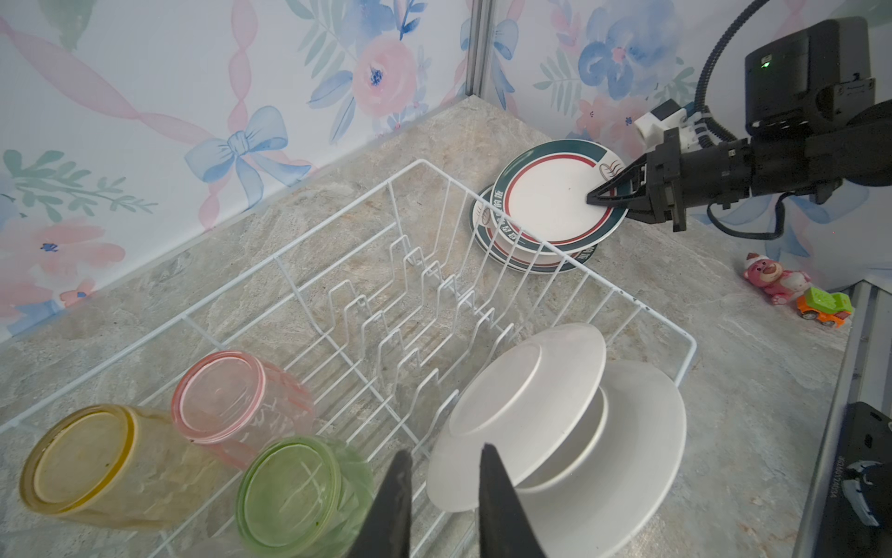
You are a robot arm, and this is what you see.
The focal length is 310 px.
Which of the gripper's sides, left or right, faces the pink translucent tumbler near (231,401) from the wrist camera's view?
Left
Suppose the green translucent tumbler near (295,488) were carried across to the other side of the gripper. Would the gripper then be to the right of it, as the camera sees it?
No
Which half of the photo should I crop off to keep the pink translucent tumbler near (231,401), right or left?
Right
If only the gripper can be moved, which way, left or right, should it go in the camera image to line up with the green translucent tumbler near (295,488)?
Left
In the camera view, which side of the yellow translucent tumbler near (81,464), left or right, faces toward the gripper?
Right
During a right-to-left gripper sweep in the camera's view, is the yellow translucent tumbler near (81,464) reached before or after the gripper's present spot?
After
